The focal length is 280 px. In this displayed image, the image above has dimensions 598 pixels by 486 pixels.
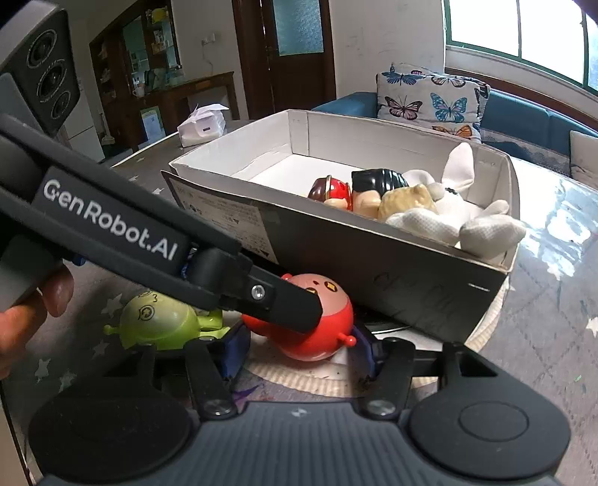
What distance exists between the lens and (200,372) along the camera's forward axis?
70 millimetres

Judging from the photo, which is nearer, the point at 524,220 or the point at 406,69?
the point at 524,220

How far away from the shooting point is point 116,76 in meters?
2.828

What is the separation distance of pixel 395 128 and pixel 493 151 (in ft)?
0.369

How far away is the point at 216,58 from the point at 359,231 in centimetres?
276.1

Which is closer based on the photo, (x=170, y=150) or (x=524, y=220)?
(x=524, y=220)

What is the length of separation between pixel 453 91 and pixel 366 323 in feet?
5.092

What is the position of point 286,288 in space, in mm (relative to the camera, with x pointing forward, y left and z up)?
(108, 5, -11)

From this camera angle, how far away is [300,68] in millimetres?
2014

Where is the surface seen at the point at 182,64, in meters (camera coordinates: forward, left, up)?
(2.174, 1.209, 2.015)

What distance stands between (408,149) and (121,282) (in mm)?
327

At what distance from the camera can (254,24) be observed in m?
1.798

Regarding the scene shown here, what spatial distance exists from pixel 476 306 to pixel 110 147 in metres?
4.781

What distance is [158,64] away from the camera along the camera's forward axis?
8.054 ft

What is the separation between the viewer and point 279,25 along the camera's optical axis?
1.868 m

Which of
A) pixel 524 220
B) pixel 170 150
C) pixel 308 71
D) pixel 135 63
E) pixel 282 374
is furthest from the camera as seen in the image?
pixel 135 63

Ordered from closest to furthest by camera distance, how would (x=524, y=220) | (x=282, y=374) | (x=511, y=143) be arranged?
(x=282, y=374) → (x=524, y=220) → (x=511, y=143)

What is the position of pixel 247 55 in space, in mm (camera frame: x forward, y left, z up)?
(1917, 450, 1779)

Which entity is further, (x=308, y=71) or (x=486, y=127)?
(x=308, y=71)

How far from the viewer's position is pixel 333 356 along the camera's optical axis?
0.159 metres

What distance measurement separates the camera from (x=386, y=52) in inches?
56.61

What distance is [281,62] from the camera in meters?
2.066

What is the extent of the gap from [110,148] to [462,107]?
450.5 centimetres
